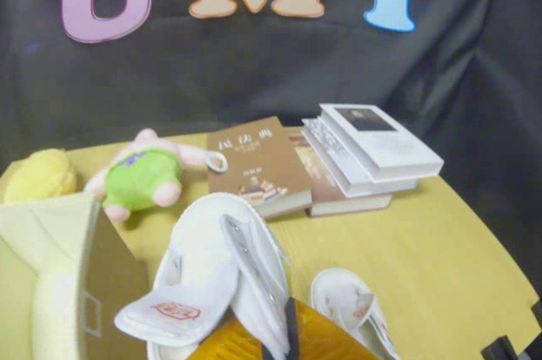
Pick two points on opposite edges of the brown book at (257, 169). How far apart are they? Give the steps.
Physical span ~ 17.0 cm
Endpoints: (209, 182), (299, 159)
Span in the image = sqrt((299 - 209)**2 + (182 - 159)**2) = 93 px
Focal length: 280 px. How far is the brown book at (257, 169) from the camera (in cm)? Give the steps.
Depth = focal length * physical span / span in the image = 280 * 17.0 / 93 = 51.2 cm
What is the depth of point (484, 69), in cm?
72.0
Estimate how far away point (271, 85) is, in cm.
74.9
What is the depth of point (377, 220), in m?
0.496
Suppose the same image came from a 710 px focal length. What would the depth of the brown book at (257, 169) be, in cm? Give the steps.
Depth = focal length * physical span / span in the image = 710 * 17.0 / 93 = 129.8 cm
